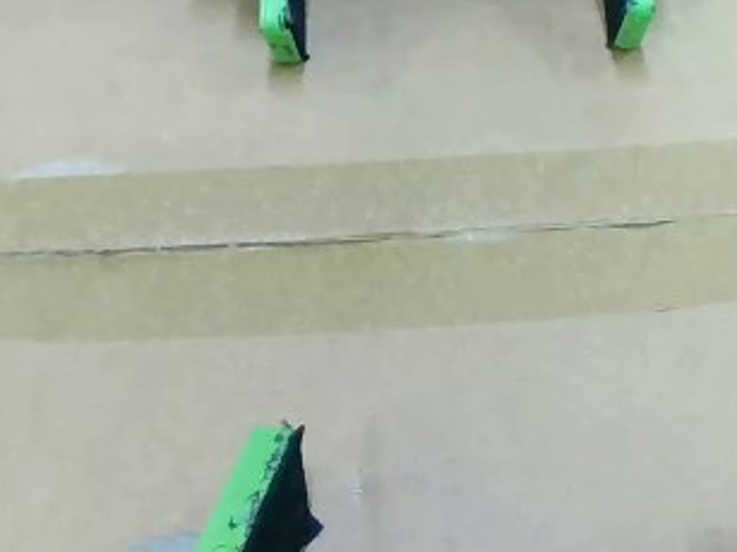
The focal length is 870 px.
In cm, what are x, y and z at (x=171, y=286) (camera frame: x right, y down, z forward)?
(-4.3, 0.2, 18.9)

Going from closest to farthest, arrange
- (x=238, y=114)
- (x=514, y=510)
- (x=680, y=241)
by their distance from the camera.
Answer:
(x=514, y=510), (x=680, y=241), (x=238, y=114)

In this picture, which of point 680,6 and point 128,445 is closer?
point 128,445

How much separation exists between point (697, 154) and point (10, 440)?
0.553 feet

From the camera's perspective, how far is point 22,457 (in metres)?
0.165

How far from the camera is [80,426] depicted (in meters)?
0.170

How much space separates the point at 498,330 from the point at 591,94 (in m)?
0.074

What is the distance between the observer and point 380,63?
223mm

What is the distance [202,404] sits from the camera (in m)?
0.169

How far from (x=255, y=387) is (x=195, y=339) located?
0.060 feet

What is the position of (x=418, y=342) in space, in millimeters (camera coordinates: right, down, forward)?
(10, 13, 173)

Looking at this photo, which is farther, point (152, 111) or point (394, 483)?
point (152, 111)

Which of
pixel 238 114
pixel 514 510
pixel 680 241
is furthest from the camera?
pixel 238 114

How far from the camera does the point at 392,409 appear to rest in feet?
0.540

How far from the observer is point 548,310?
0.573ft

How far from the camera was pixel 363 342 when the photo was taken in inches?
6.87

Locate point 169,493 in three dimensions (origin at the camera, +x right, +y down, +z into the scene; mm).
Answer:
(-38, 41, 159)

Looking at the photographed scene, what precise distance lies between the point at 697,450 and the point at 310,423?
7.3cm

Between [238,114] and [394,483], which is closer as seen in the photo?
[394,483]

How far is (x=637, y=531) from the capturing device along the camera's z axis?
0.144m

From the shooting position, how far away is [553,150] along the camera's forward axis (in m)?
0.201

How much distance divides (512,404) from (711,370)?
0.040m

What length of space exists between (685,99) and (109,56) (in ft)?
0.523
